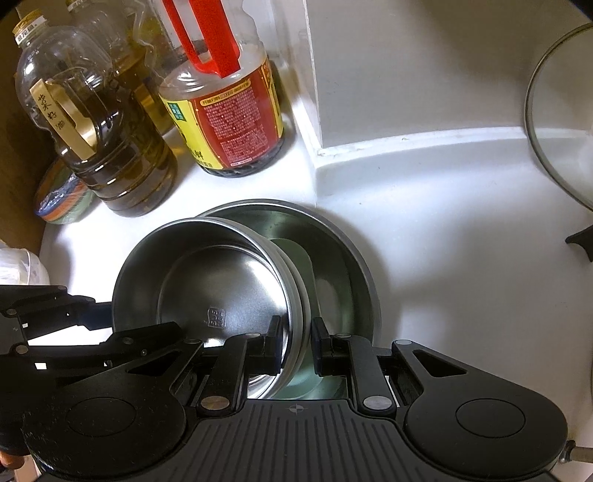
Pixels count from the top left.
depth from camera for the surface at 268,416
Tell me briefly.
Looks like 5.3cm.
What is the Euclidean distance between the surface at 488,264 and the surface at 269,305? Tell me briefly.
I'd say 21.6cm.
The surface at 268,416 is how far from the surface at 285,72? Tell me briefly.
They're about 36.5cm apart.
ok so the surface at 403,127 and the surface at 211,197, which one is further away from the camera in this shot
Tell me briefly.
It's the surface at 211,197.
